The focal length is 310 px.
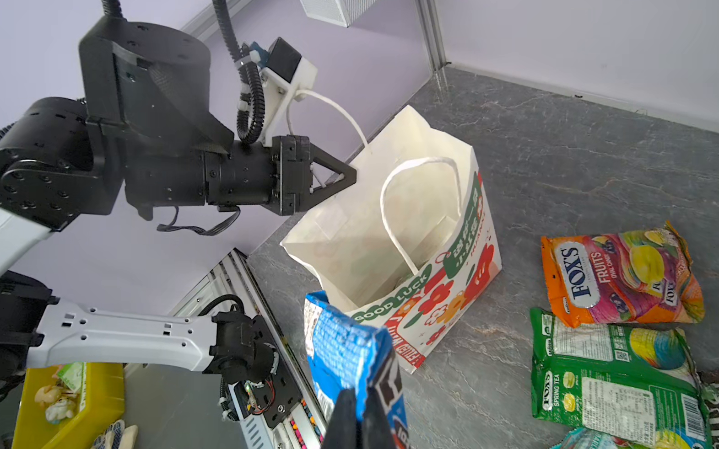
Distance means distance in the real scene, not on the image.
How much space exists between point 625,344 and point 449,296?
0.22 m

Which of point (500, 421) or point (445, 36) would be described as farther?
point (445, 36)

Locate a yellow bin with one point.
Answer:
[68, 408]

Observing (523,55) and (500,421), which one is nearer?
(500,421)

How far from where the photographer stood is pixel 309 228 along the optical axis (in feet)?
1.14

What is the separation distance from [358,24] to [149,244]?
64.6 cm

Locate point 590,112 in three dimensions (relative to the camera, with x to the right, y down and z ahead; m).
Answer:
(0.421, -0.191, 0.572)

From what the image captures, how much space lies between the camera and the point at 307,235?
0.35m

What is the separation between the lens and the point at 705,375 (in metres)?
0.33

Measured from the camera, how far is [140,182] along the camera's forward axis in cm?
23.9

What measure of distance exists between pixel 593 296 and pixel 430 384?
0.24 m

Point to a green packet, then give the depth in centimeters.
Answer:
(610, 374), 34.1 centimeters

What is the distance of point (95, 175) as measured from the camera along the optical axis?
219 millimetres

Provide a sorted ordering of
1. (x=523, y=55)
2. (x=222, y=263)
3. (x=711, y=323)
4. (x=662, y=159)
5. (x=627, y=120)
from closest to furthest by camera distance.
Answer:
1. (x=711, y=323)
2. (x=662, y=159)
3. (x=627, y=120)
4. (x=523, y=55)
5. (x=222, y=263)

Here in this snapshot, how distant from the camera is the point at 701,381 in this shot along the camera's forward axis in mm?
331

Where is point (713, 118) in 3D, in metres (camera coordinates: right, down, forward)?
(0.537, -0.150, 0.476)

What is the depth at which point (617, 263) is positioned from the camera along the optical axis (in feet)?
1.30

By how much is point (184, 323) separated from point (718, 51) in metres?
0.83

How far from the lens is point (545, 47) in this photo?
24.40 inches
